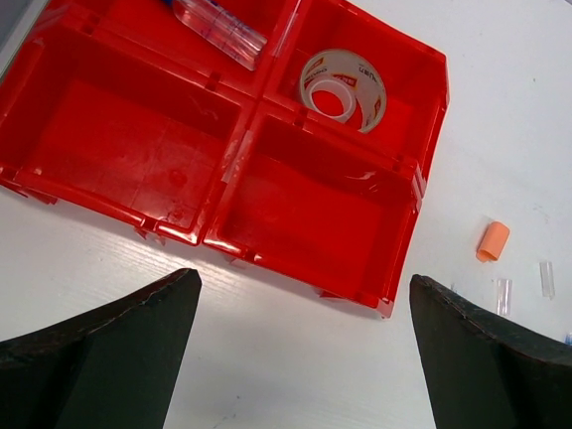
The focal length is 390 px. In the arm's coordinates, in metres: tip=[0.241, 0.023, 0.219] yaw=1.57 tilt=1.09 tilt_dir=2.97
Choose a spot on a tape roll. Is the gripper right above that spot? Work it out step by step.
Tape roll: pixel (343, 87)
Spot straight below the gripper: (238, 295)
Gap right in the image: about 0.091 m
Gap up in the image: about 0.206 m
Image right, in the arm's axes = (cos(yaw), sin(yaw)) = (cos(1.57), sin(1.57)) = (0.001, 1.000)
Image up, in the arm's axes = (-sin(yaw), cos(yaw)) = (-1.000, 0.001)
Move = gap right * image right + gap up * image up = 0.091 * (0.001, 1.000) + 0.206 * (-1.000, 0.001) = (-0.206, 0.091) m
Goal = tip + move = (0.241, 0.023) + (-0.206, 0.091) = (0.035, 0.114) m
Distance to move = sqrt((-0.206)^2 + 0.091^2) = 0.225 m
Lined up (within 0.02 m)? 0.225 >= 0.02, so no
